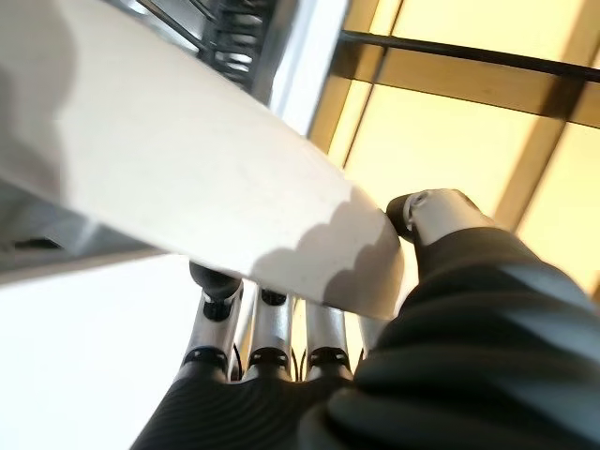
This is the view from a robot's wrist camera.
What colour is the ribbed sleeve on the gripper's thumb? black
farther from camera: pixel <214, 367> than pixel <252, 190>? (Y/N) Y
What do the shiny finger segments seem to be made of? metal
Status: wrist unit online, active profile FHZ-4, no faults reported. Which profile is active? FHZ-4
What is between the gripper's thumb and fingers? a pale plate-like object
